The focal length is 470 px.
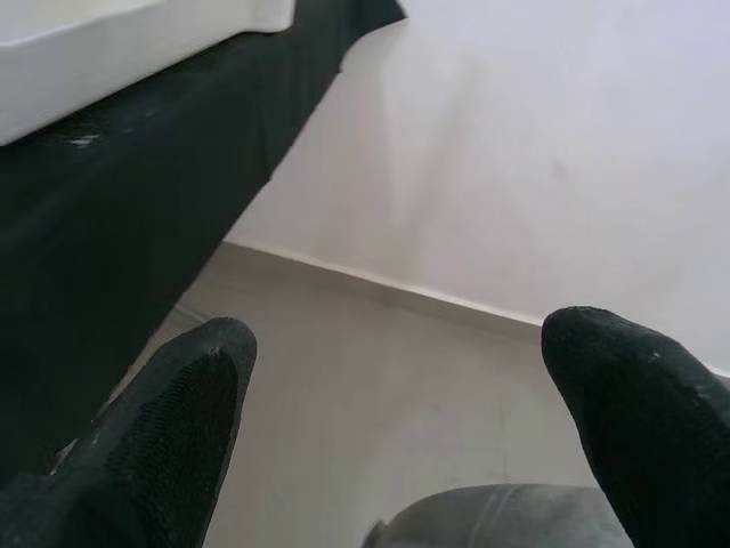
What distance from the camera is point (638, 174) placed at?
0.837 m

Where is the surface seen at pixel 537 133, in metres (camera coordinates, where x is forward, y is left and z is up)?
(0.819, -0.299, 0.247)

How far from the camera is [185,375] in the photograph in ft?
0.245

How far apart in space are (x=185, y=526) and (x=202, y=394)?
19 mm

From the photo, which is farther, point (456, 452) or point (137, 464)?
point (456, 452)

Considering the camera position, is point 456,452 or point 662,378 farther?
point 456,452

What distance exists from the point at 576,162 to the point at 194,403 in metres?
0.897

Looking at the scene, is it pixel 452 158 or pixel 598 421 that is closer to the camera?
pixel 598 421

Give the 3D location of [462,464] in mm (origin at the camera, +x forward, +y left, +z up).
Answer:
(862, -175, -354)

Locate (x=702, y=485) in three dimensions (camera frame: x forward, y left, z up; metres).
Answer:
(0.063, -0.045, -0.029)

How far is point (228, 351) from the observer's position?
0.088 m

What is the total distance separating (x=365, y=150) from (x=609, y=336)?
0.832m

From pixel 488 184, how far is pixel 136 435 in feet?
2.945

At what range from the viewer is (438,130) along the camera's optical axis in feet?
2.753

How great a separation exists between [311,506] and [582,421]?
0.804 m

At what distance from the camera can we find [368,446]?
0.857 meters

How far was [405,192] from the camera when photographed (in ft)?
3.061

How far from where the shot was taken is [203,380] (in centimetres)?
7.7

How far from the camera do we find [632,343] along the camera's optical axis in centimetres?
8.0

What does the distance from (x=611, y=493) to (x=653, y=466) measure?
0.014 metres

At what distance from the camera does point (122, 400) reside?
0.227 ft
